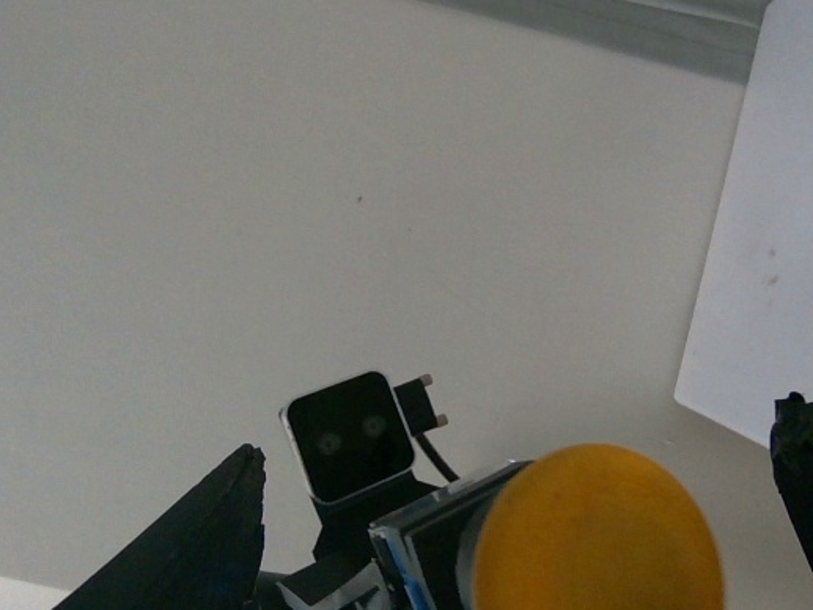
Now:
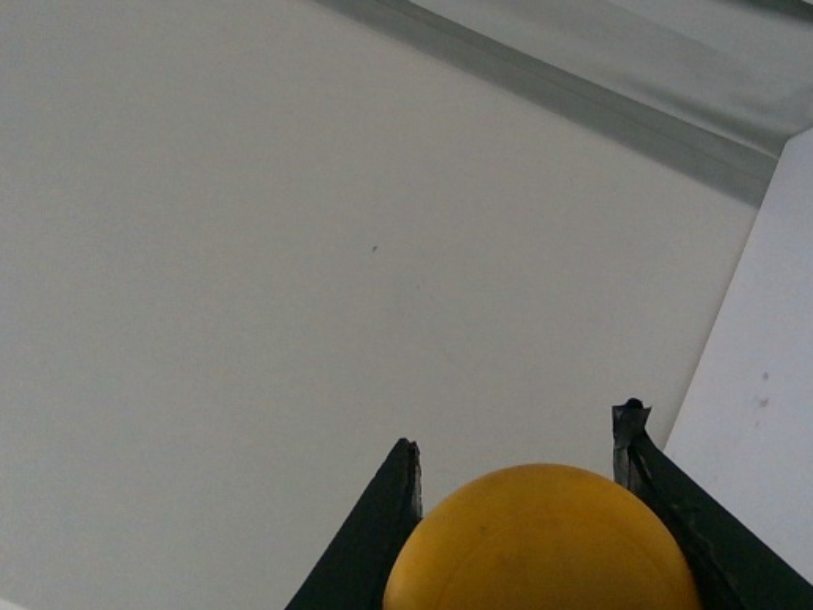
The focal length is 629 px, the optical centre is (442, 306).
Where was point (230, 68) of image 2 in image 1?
[181, 43]
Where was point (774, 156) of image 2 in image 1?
[754, 25]
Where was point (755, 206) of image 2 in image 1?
[742, 83]
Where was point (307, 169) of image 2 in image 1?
[278, 131]
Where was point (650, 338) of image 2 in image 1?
[654, 238]
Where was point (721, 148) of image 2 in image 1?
[697, 28]
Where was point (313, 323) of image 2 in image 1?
[314, 283]
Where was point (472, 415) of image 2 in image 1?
[488, 347]
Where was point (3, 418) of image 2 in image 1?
[41, 428]
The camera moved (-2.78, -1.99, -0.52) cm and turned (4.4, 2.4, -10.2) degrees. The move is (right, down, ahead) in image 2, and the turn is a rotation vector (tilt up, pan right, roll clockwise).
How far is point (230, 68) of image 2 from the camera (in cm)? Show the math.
In image 1: (181, 43)
Lens distortion: small
With the camera's turn undone = (181, 43) rotated by (-4.4, -2.4, 10.2) degrees = (205, 51)
Parallax in x = 205 - 230 = -25 px
Pixels from centre = 205 - 442 = -237 px
Depth = (focal length * move right - pixels from centre * move ahead) / parallax = (629 * (-2.78) - (-237) * (-0.52)) / (-25) = (-1748.62 - 123.24) / (-25) = -1871.86 / (-25) = 74.9 cm
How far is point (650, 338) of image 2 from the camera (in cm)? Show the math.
In image 1: (654, 238)
Lens distortion: small
With the camera's turn undone = (654, 238) rotated by (-4.4, -2.4, 10.2) degrees = (629, 322)
Parallax in x = 629 - 650 = -21 px
Pixels from centre = 629 - 442 = 187 px
Depth = (focal length * move right - pixels from centre * move ahead) / parallax = (629 * (-2.78) - 187 * (-0.52)) / (-21) = (-1748.62 - (-97.24)) / (-21) = -1651.38 / (-21) = 78.6 cm
